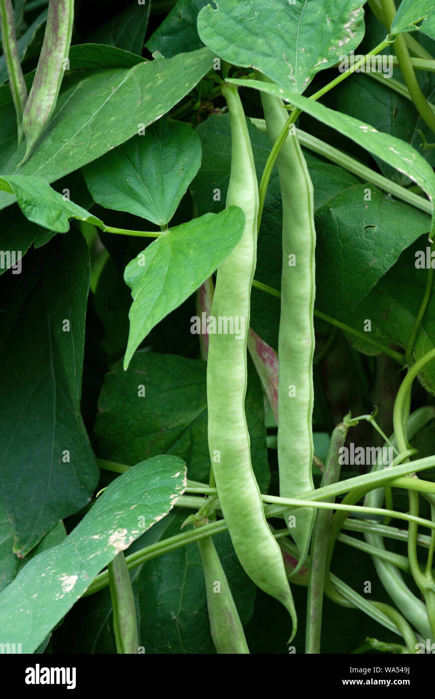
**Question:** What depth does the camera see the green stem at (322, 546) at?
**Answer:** Looks like 0.332 metres.

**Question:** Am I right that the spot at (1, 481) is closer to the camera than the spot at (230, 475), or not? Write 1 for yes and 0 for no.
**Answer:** 0

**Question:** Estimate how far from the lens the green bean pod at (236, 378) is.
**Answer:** It's about 0.295 metres away.

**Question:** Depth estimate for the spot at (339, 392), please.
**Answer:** It's about 0.442 metres away.

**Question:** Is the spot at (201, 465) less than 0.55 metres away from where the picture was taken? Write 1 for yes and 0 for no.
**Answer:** 1

